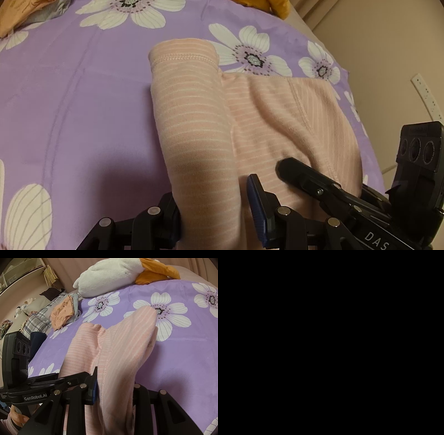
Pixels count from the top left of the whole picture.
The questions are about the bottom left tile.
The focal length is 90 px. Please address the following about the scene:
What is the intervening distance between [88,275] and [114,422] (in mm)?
543

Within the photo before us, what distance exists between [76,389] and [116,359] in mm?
50

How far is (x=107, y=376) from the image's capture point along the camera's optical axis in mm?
84

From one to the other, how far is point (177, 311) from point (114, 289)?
0.325 metres

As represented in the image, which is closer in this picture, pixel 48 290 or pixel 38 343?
pixel 38 343

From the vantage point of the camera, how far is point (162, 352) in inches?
6.05

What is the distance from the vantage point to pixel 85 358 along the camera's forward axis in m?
0.157

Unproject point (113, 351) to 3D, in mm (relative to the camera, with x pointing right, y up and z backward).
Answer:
(5, -5, -101)

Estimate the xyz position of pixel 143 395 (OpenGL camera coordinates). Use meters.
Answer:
(0.031, -0.044, -0.066)

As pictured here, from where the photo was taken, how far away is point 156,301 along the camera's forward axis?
0.275 m

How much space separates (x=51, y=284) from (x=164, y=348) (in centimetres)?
183.3

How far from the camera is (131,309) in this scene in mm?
306

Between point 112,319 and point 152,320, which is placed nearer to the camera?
point 152,320

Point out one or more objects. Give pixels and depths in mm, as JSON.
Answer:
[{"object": "white plush toy", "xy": [110, 272], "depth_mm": 296}]

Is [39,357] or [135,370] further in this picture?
[39,357]

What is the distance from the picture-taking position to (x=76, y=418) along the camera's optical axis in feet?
0.141

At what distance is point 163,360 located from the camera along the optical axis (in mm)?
141

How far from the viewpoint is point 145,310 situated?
92 millimetres
